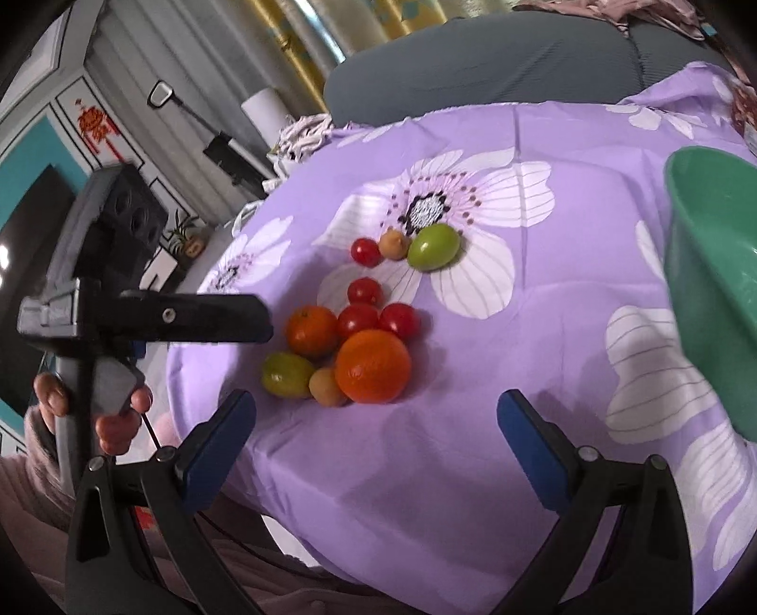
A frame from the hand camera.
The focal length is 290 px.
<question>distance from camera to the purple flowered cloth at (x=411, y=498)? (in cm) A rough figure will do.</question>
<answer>11 cm</answer>
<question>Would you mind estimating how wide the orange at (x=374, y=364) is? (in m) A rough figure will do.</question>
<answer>0.04 m</answer>
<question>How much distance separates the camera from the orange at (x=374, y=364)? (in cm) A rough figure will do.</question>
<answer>15 cm</answer>
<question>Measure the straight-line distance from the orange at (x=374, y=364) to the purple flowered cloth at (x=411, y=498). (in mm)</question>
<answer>71 mm</answer>
